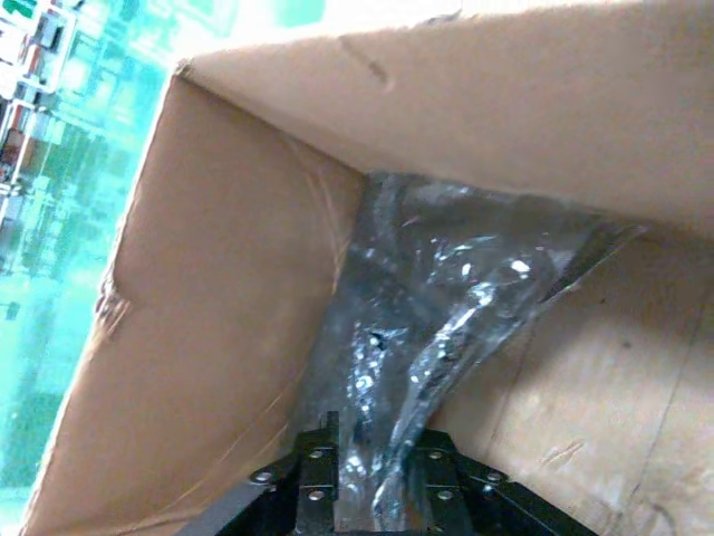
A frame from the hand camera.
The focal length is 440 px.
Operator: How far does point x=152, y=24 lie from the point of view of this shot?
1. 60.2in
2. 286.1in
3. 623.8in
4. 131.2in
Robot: 4
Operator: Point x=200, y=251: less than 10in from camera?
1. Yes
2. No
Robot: 1
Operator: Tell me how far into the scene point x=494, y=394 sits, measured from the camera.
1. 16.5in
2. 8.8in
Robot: 2
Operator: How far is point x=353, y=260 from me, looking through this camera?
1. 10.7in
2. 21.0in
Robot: 1
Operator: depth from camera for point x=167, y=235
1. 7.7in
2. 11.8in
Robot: 1
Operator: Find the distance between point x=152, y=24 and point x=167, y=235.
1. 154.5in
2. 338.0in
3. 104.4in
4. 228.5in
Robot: 1
